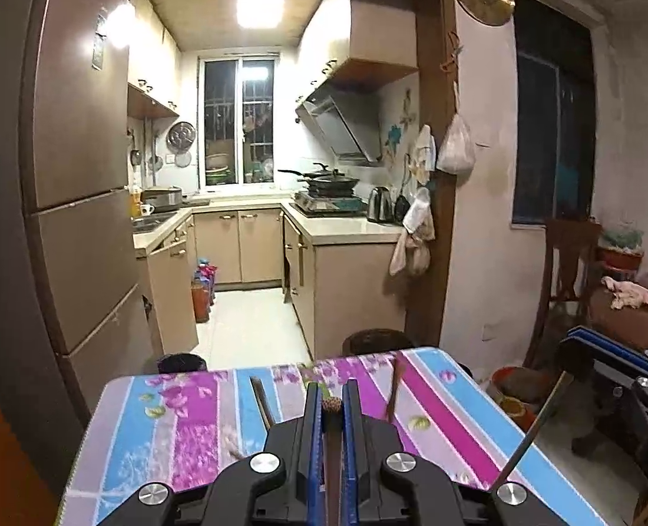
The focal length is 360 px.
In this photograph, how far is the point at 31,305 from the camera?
64.7 centimetres

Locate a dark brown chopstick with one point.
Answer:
(331,489)

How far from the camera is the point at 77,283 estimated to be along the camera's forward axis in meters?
0.766

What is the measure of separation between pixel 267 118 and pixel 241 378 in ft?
10.582

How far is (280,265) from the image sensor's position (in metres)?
3.242

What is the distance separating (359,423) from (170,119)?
357.5 centimetres

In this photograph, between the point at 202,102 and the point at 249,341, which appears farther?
the point at 202,102

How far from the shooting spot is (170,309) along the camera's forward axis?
1.826 metres

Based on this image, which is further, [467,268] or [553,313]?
[553,313]

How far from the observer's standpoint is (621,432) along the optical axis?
45.24 inches

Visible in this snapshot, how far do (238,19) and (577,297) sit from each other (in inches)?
119.66

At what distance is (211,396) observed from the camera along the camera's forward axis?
0.637m

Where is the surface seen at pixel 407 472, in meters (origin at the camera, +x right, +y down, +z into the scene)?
(0.019, 0.047, 0.071)

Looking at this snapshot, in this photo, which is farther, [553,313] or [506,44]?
[553,313]

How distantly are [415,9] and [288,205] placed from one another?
169.6 cm

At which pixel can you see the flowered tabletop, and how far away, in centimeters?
[189,426], 55.4 centimeters

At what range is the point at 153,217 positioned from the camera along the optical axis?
2.525 m

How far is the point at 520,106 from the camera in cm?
151.7

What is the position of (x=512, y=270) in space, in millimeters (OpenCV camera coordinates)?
(976, 23, 1704)
